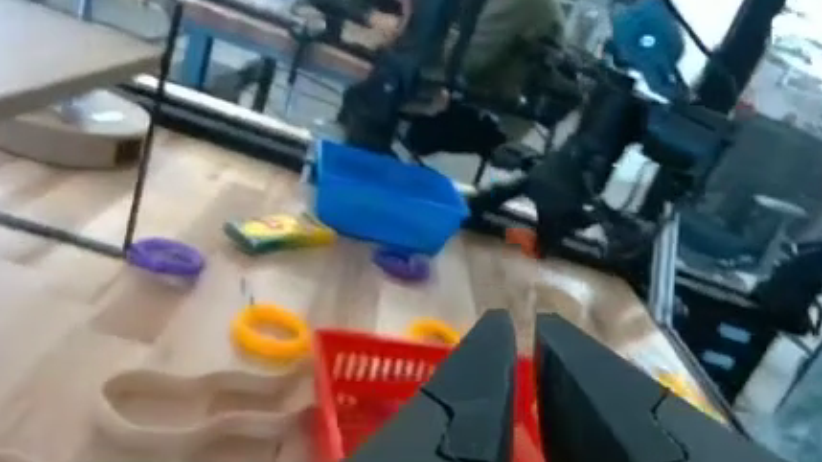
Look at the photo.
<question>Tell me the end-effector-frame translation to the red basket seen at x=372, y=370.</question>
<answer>Left: 66 millimeters, then down: 145 millimeters, then forward: 226 millimeters.</answer>
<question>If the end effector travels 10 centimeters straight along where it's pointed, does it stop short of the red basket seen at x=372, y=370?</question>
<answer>Yes.</answer>
